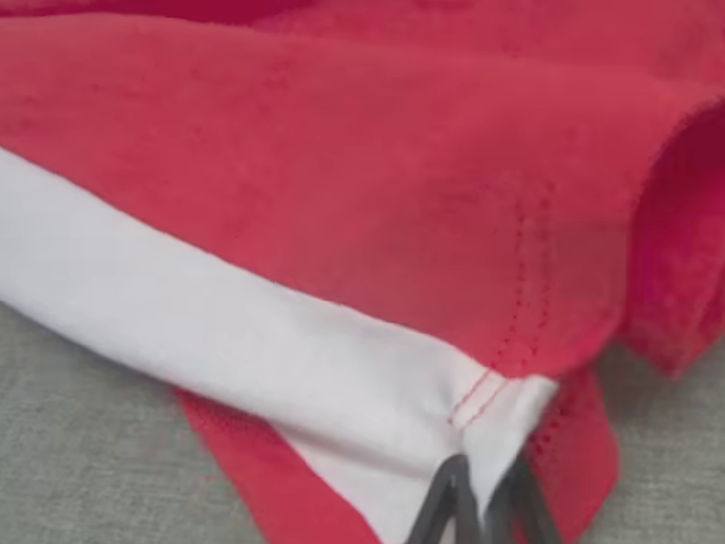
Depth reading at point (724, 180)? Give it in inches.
3.5
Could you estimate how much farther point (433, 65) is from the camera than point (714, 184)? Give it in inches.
1.4
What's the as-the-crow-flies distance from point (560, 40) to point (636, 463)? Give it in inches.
3.1
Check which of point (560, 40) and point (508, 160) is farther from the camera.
point (560, 40)
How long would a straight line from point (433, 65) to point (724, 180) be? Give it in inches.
2.2
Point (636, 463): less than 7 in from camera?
Yes.
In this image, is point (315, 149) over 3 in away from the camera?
Yes.
